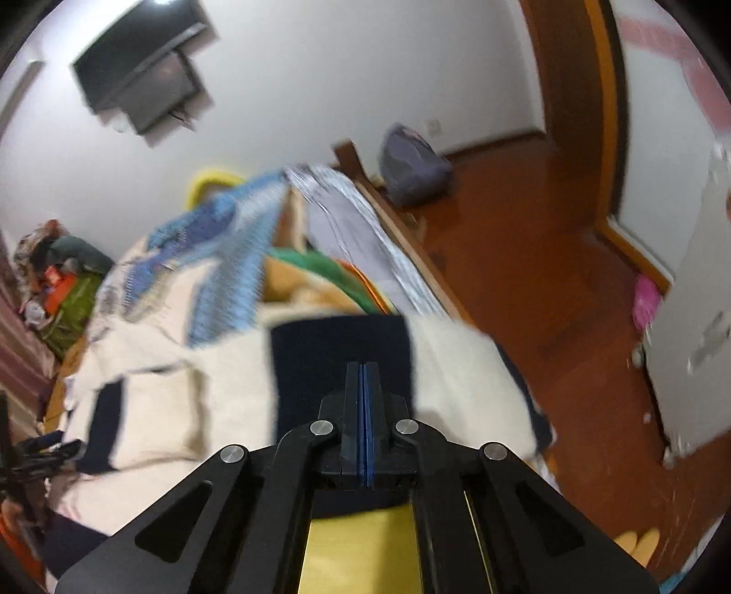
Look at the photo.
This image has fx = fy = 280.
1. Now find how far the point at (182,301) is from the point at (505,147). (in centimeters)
194.9cm
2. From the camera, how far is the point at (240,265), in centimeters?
30.8cm
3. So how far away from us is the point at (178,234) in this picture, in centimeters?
65.3cm
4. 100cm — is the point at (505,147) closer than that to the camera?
no
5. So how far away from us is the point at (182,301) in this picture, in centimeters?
30.3cm
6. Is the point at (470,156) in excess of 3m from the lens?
no
